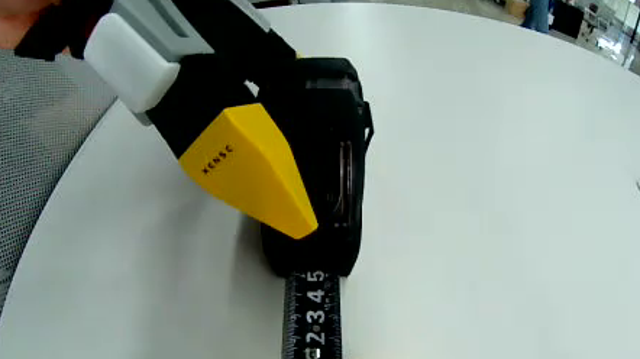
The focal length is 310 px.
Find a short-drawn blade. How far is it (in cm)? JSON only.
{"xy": [312, 320], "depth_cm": 11.8}
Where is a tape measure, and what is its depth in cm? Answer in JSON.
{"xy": [329, 139], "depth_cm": 11.2}
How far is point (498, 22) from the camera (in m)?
0.41
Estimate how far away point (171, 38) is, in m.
0.08
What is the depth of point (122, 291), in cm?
15.2
